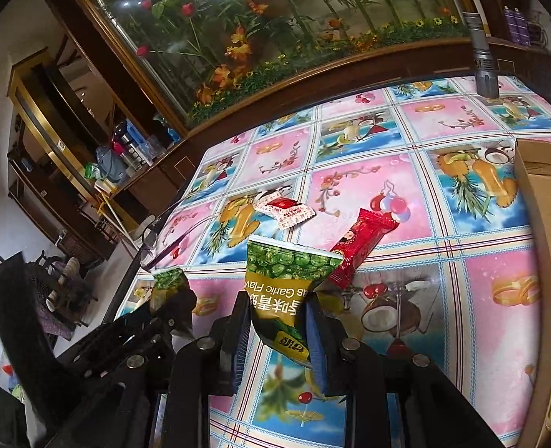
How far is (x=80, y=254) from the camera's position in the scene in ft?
8.853

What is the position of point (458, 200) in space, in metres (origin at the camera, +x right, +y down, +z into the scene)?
(0.160, -0.023, 0.159)

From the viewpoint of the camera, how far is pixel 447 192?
17.1 centimetres

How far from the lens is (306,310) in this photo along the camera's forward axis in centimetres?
10.4

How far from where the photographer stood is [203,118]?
123.6cm

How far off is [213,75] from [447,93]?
1.143 meters

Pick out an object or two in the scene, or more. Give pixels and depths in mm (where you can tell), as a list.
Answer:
- patterned tablecloth (470, 202): 152 mm
- red snack packet (359, 243): 169 mm
- cardboard box (540, 210)
- grey cylinder (484, 64)

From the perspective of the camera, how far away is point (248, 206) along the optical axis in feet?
1.033

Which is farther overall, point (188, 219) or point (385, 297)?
point (188, 219)

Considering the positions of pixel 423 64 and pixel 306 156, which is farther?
pixel 423 64

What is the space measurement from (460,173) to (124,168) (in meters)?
1.875

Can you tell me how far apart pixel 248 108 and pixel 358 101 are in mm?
875

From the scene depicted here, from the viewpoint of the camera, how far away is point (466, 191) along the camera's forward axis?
0.524 ft

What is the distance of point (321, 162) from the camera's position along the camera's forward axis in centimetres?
30.1

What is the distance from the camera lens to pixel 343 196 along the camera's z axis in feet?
0.780

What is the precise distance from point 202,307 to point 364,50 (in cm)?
119.9

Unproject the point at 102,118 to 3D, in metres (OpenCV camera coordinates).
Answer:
(-1.575, -0.995, 1.564)

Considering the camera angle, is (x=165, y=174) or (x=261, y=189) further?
(x=165, y=174)
